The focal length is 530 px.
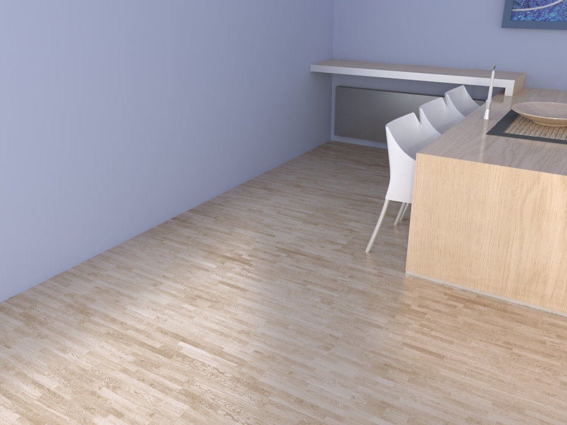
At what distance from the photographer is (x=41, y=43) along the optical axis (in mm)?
2712

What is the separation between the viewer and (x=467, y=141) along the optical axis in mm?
2960

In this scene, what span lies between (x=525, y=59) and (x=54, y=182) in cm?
378

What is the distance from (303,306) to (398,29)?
323 cm

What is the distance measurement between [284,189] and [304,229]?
0.79 m

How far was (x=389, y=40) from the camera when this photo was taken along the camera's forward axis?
5.01 m

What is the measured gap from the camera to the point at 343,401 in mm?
2109

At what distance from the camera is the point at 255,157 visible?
4.55 m

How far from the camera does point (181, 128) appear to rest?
371cm

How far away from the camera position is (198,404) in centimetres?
210

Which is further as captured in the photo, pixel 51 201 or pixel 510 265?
pixel 51 201

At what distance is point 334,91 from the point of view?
5.50 m

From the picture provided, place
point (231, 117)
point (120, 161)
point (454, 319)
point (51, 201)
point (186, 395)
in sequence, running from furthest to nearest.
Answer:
point (231, 117), point (120, 161), point (51, 201), point (454, 319), point (186, 395)

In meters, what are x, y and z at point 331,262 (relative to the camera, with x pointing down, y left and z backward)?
(0.30, -0.29, -3.18)

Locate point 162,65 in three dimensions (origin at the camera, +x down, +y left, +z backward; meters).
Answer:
(-0.95, 0.78, -3.44)

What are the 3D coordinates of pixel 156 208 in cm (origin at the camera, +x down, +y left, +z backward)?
(-2, 87, -365)

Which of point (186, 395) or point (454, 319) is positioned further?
point (454, 319)

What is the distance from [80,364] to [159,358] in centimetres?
34

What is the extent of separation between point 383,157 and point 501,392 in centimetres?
321

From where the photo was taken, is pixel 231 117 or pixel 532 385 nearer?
pixel 532 385

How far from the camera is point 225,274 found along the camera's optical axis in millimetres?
3061

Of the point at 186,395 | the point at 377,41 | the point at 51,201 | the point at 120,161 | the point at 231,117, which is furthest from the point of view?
the point at 377,41

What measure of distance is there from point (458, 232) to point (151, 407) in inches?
68.3
